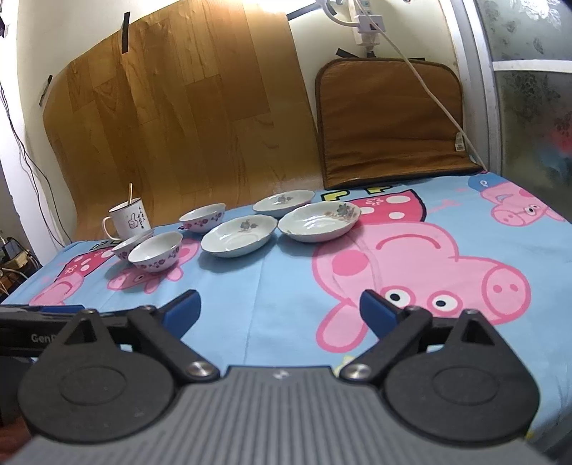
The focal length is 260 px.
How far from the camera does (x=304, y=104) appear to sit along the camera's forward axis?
1.810 feet

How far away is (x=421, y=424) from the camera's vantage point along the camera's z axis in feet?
0.114

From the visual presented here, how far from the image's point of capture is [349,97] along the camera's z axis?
51.6cm

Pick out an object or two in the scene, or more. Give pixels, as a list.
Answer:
- power cable (452,118)

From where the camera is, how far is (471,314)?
0.073 meters

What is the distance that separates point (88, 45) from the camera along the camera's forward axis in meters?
0.467

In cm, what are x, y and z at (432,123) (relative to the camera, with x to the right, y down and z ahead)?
(36.9, -25.4, 52.4)

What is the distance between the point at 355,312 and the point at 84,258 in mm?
626

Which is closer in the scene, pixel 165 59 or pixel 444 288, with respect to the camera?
pixel 444 288

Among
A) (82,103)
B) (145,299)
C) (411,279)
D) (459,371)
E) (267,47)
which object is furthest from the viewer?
(82,103)

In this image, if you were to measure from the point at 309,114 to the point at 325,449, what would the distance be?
609 millimetres

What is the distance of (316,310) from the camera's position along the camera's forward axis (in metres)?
0.238

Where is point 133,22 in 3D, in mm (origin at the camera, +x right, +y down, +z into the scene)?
(-370, -530, 449)

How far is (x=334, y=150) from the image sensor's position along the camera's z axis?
57.5 centimetres

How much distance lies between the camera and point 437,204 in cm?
35.5

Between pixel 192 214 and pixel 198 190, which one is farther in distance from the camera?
pixel 198 190

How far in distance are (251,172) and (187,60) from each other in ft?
1.051

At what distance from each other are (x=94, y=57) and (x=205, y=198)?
1.734ft
